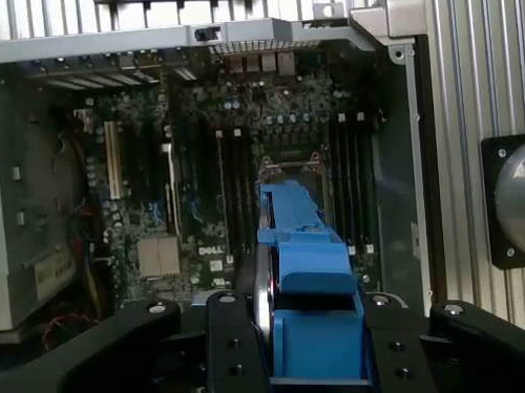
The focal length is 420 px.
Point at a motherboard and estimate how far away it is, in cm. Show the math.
Position in the image: (182, 147)
Edges: (90, 187), (371, 166)
Span in the image = √((371 − 90)² + (187 − 166)²) = 282 px
Physical span ≈ 31.9 cm
Depth = focal length × physical span ÷ span in the image = 420 × 31.9 ÷ 282 = 47.5 cm
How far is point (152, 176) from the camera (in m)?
0.469
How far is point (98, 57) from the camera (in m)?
0.347
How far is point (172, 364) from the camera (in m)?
0.104
